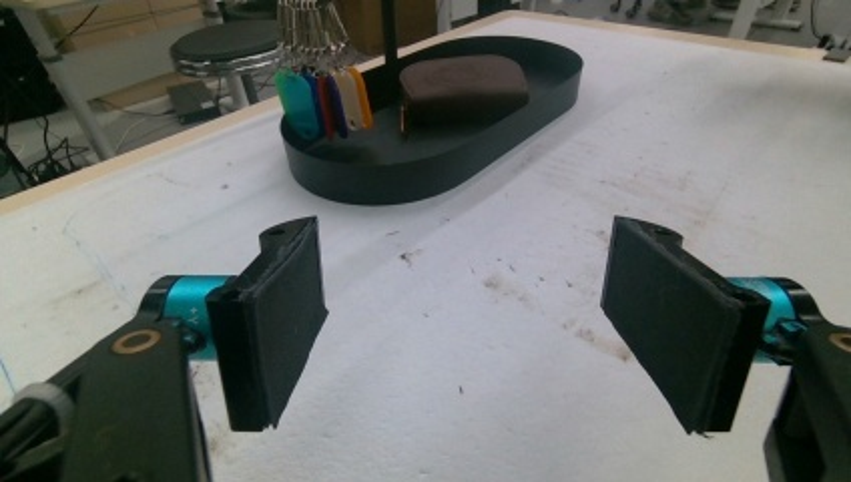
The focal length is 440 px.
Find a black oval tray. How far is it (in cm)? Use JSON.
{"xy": [376, 167], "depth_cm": 26.4}
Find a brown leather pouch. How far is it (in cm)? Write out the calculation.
Pixel: (468, 89)
Opposite edges: (404, 97), (526, 83)
Apparent span = √((526 - 404)² + (97 - 83)²) = 123 px
Physical span ≈ 10.2 cm
Distance from the camera = focal length × physical span / apparent span = 440 × 10.2 / 123 = 36.5 cm
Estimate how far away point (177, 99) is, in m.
2.007
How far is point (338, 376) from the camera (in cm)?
18.7
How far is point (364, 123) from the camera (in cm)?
32.8
